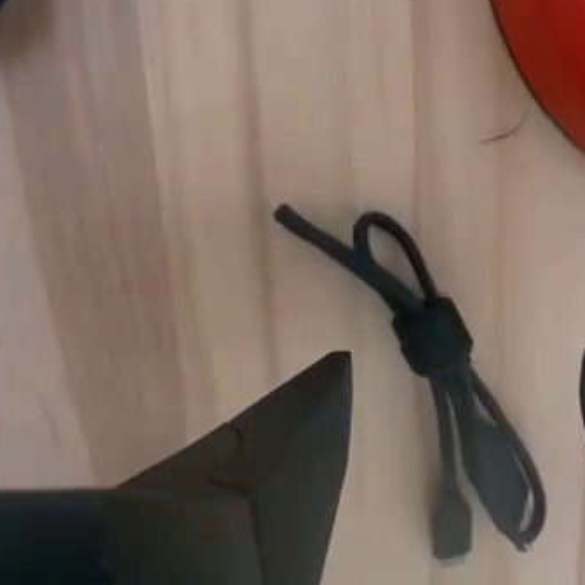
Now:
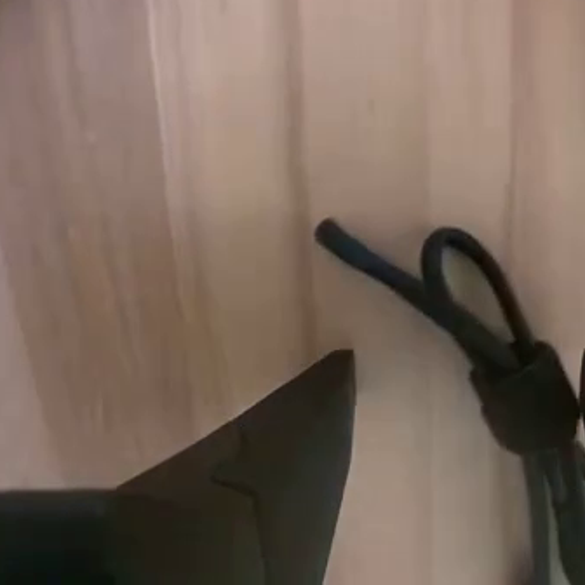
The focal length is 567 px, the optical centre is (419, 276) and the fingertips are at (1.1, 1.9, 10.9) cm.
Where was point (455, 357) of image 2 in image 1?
[381, 308]
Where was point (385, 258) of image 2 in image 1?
[328, 234]
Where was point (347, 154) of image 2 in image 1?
[294, 155]
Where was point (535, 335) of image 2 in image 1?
[439, 290]
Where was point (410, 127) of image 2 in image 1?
[339, 132]
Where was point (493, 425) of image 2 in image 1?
[409, 358]
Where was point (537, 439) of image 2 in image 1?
[437, 364]
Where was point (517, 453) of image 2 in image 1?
[425, 376]
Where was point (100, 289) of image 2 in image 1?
[108, 263]
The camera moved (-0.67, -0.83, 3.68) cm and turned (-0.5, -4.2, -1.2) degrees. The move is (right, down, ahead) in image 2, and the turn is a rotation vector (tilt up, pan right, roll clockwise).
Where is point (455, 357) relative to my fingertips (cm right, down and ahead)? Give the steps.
Match in image 1: (381, 308)
Lens distortion: small
Corrected for the turn = (381, 308) rotated by (0.5, 4.2, 1.2) degrees = (422, 303)
Shift in y = 303 − 357 = -54 px
Pixels from centre = 303 − 276 = 27 px
Depth = (focal length × move down − pixels from centre × move ahead) ÷ shift = (567 × (-0.83) − 27 × 3.68) ÷ (-54) = (-470.61 − 99.36) ÷ (-54) = -569.97 ÷ (-54) = 10.6 cm
Right of the camera = (x − centre x) × depth ÷ focal length = (455 − 419) × 10.6 ÷ 567 = 0.7 cm
Down from the camera = (y − centre y) × depth ÷ focal length = (357 − 276) × 10.6 ÷ 567 = 1.5 cm
Offset = (right, down, depth) − fingertips = (0.7, 1.5, 10.6) − (1.1, 1.9, 10.9) = (-0.4, -0.4, -0.3) cm
Between the fingers? yes
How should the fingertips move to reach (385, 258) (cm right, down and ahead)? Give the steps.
Match in image 1: (328, 234)
Lens distortion: small
Corrected for the turn = (328, 234) rotated by (0.5, 4.2, 1.2) degrees = (371, 228)
Shift in y = 228 − 258 = -30 px
Pixels from centre = 228 − 276 = -48 px
Depth = (focal length × move down − pixels from centre × move ahead) ÷ shift = (567 × (-0.83) − (-48) × 3.68) ÷ (-30) = (-470.61 − (-176.64)) ÷ (-30) = -293.97 ÷ (-30) = 9.8 cm
Right of the camera = (x − centre x) × depth ÷ focal length = (385 − 419) × 9.8 ÷ 567 = -0.6 cm
Down from the camera = (y − centre y) × depth ÷ focal length = (258 − 276) × 9.8 ÷ 567 = -0.3 cm
Offset = (right, down, depth) − fingertips = (-0.6, -0.3, 9.8) − (1.1, 1.9, 10.9) = (-1.7, -2.2, -1.1) cm
Between the fingers? no
